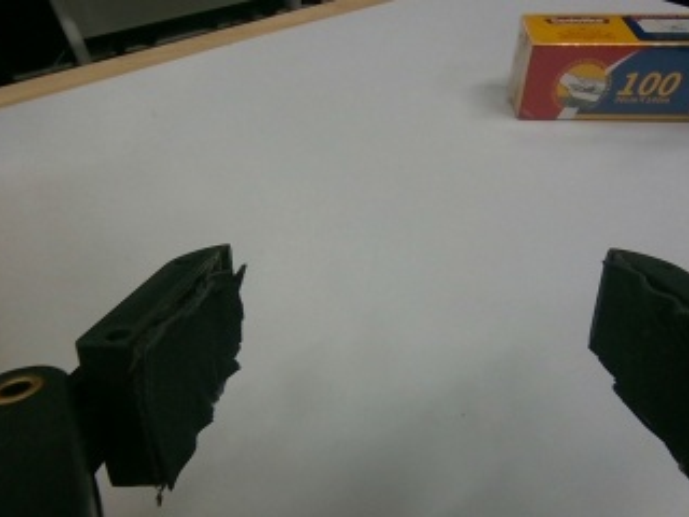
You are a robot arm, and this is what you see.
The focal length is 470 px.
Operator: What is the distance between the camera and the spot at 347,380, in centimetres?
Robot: It's 18.9 cm away.
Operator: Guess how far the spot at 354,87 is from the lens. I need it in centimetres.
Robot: 36.6 cm, roughly.
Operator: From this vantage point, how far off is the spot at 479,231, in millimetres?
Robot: About 244 mm from the camera.
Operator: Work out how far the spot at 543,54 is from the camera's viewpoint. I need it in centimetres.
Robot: Maybe 28.5 cm.
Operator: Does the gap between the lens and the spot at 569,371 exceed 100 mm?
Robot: Yes
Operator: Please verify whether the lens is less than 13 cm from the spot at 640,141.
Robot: No
